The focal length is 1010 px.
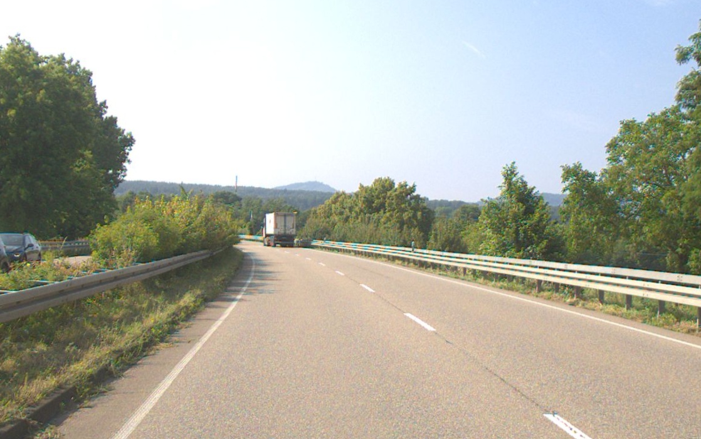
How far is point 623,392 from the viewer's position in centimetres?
1020

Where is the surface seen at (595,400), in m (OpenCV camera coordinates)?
(2.36, 1.66, 9.75)

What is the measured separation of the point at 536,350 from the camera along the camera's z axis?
13.9 metres

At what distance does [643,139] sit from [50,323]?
153ft

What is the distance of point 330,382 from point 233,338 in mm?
4611

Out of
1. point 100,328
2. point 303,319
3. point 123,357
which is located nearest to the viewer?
point 123,357

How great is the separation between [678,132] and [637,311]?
3372 centimetres

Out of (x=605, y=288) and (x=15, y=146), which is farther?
(x=15, y=146)

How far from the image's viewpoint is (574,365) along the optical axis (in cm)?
1226

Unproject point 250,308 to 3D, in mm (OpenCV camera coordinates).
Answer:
(-2102, 1779, 21263)

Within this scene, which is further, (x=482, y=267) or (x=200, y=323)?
(x=482, y=267)

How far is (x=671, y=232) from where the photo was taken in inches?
2163

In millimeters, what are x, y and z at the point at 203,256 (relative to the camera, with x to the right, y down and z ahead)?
(-5026, 1195, 34468)

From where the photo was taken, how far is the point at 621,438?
7.89 m

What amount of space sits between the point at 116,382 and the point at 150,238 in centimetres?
1185

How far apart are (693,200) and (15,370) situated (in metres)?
29.6

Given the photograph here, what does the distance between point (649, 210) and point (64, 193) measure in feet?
144

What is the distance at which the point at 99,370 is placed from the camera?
10.1 metres

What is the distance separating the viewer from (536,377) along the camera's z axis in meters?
11.2

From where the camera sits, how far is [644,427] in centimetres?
831

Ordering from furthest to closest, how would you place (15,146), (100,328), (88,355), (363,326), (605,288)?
(15,146), (605,288), (363,326), (100,328), (88,355)

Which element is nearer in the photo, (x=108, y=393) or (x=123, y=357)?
(x=108, y=393)

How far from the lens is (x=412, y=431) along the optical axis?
8105 mm
